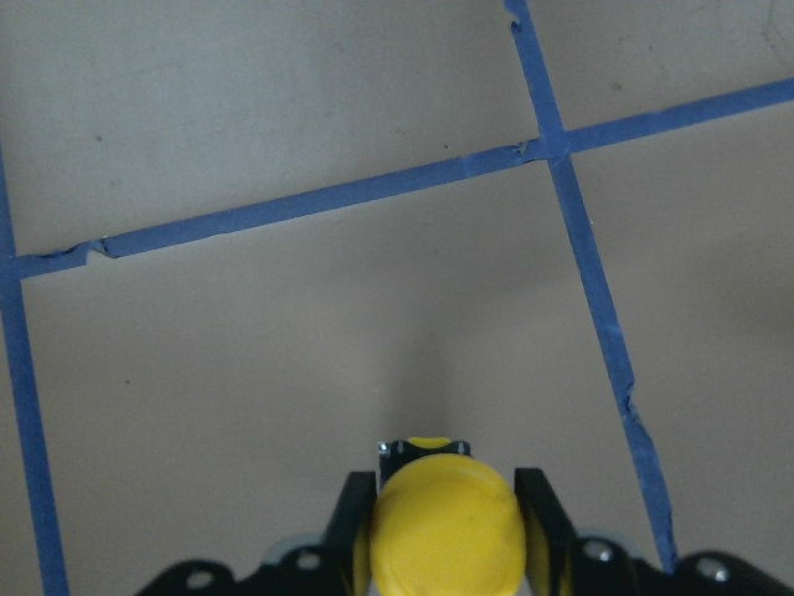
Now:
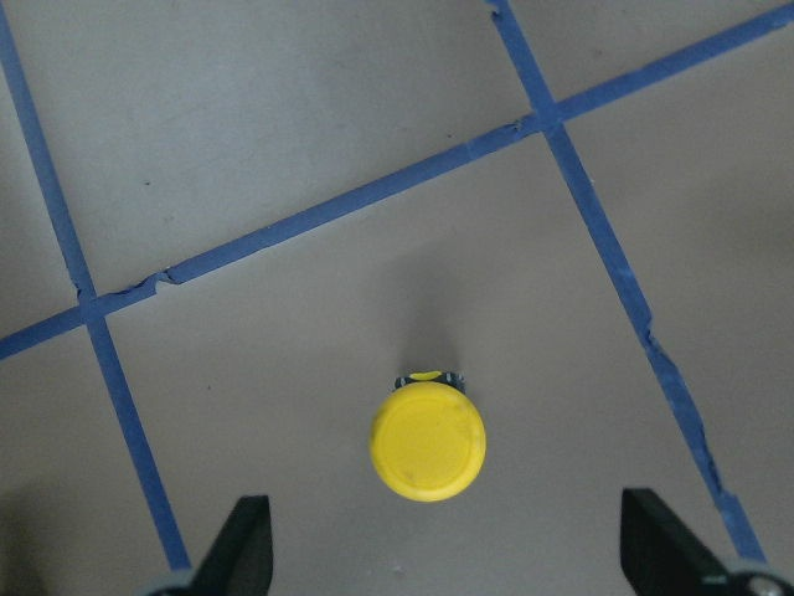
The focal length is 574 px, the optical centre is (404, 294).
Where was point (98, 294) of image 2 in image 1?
[18, 254]
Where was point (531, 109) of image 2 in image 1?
[538, 134]
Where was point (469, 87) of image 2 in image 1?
[476, 98]
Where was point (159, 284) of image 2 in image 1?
[91, 255]
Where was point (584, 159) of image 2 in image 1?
[587, 198]
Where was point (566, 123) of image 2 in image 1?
[573, 155]
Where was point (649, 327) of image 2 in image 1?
[629, 392]
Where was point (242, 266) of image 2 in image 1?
[190, 250]
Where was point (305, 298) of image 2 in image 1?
[256, 298]
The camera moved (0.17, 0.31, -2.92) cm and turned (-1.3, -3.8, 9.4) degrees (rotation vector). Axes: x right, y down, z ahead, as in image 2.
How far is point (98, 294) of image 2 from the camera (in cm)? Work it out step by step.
Same point in image 1: (18, 254)
Lens distortion: small
Without the rotation = (18, 254) rotated by (1.3, 3.8, -9.4) degrees = (68, 301)
Shift in x = 68 - 98 = -30 px
Pixels from centre = 68 - 404 = -336 px
Depth = (focal length * move right - pixels from centre * move ahead) / shift = (574 * 0.17 - (-336) * (-2.92)) / (-30) = (97.58 - 981.12) / (-30) = -883.54 / (-30) = 29.5 cm
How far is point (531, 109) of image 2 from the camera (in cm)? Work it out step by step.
Same point in image 1: (538, 134)
Lens distortion: small
Without the rotation = (538, 134) rotated by (1.3, 3.8, -9.4) degrees = (550, 94)
Shift in x = 550 - 531 = 19 px
Pixels from centre = 550 - 404 = 146 px
Depth = (focal length * move right - pixels from centre * move ahead) / shift = (574 * 0.17 - 146 * (-2.92)) / 19 = (97.58 - (-426.32)) / 19 = 523.9 / 19 = 27.6 cm
